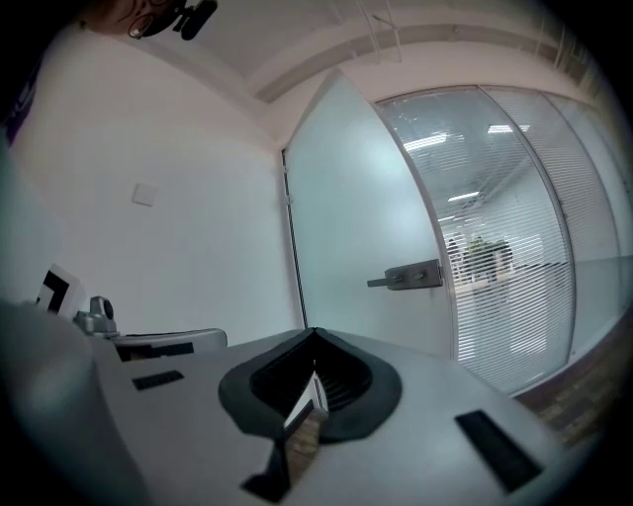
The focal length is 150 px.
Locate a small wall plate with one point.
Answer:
[143, 195]

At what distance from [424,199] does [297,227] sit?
840 millimetres

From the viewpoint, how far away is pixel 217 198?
67.0cm

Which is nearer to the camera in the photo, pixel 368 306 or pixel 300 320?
pixel 368 306

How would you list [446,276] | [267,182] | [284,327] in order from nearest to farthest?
[446,276] < [284,327] < [267,182]

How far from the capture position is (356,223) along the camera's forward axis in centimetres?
58.6

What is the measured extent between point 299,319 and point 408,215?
3.058 feet

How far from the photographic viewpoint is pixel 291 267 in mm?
1069

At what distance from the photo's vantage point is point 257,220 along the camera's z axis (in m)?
0.912

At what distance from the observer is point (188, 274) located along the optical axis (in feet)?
1.601

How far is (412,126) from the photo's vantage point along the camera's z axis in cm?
47.2

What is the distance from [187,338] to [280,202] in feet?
3.876

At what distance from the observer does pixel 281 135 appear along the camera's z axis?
128.6 centimetres

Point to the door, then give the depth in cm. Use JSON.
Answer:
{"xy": [356, 216], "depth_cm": 58.1}

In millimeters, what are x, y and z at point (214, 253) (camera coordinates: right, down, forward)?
(-474, 1, 612)

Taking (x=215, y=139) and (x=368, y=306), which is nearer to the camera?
(x=368, y=306)

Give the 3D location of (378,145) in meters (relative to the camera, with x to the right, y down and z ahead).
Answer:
(0.224, -0.391, 0.450)

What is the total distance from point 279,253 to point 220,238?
44.2 cm

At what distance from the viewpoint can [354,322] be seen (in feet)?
2.048
